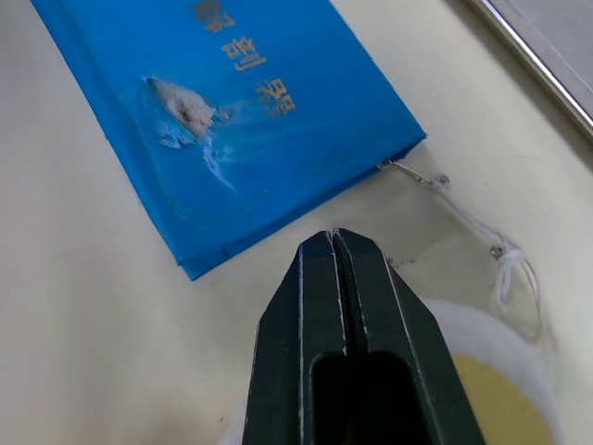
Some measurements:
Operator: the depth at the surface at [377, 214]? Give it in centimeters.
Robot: about 12.3 cm
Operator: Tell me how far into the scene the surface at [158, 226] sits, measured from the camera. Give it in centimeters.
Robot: about 10.2 cm
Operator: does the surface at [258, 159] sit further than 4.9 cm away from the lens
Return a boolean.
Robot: true
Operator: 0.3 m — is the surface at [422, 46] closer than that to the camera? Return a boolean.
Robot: true
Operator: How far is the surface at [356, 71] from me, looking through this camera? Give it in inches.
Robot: about 5.0 in
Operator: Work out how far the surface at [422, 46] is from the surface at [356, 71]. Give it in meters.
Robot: about 0.048 m
